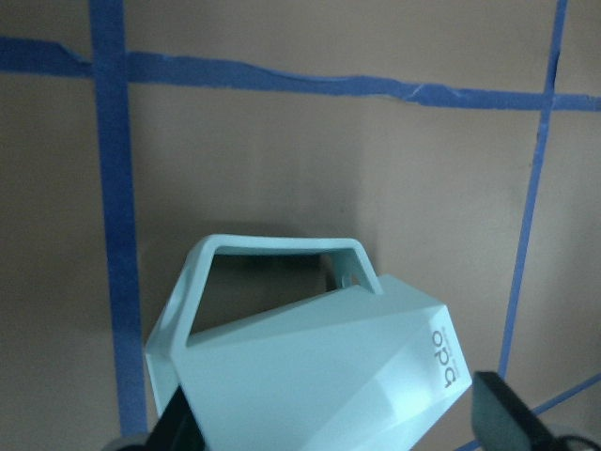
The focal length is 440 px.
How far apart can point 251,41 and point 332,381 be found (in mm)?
123

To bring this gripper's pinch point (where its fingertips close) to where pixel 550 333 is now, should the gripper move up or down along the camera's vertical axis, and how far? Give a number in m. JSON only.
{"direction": "down", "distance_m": 0.023}

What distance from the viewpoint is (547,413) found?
36.0 centimetres

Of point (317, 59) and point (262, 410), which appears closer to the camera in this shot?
point (262, 410)

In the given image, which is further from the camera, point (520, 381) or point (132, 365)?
point (520, 381)

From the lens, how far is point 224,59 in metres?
0.16

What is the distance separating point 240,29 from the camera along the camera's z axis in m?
0.16

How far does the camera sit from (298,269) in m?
0.20

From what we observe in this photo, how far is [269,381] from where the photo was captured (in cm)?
13.1

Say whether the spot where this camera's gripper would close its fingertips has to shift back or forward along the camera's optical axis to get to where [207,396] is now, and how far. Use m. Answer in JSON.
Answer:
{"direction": "back", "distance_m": 0.039}

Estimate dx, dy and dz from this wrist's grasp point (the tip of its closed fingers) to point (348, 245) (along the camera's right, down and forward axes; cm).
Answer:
(0.7, -5.0, 2.0)

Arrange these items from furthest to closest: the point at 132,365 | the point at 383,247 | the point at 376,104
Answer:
the point at 383,247
the point at 376,104
the point at 132,365

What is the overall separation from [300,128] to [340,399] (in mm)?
106

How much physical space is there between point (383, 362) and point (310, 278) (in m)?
0.06

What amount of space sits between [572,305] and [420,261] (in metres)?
0.18

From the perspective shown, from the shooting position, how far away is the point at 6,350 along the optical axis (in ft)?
0.47

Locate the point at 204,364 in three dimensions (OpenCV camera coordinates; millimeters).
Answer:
(-29, 40, 127)

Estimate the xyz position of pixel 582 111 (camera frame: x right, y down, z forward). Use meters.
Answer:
(0.182, -0.076, 0.283)

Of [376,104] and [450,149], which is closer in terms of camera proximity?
[376,104]

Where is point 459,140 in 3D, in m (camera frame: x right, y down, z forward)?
(0.083, -0.046, 0.231)

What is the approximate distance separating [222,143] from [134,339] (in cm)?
8.2

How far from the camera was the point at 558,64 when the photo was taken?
25.8 cm

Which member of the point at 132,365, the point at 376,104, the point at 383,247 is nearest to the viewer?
the point at 132,365

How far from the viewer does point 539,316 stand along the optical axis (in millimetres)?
317

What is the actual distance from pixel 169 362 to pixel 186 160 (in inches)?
2.81

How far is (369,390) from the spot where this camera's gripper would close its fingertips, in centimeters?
2.4

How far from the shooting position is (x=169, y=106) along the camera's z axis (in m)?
0.15
